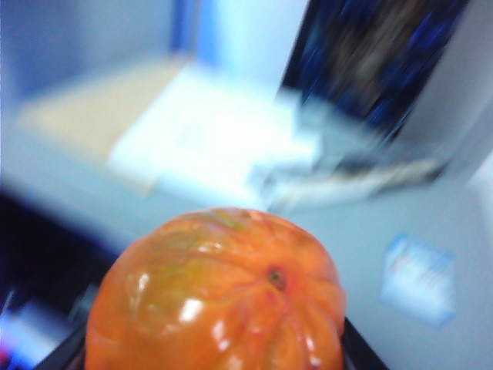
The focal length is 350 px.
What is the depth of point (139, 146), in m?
0.326
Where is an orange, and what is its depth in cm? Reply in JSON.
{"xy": [219, 297], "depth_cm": 8.0}
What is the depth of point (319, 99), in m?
0.580
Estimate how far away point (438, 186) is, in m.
0.395
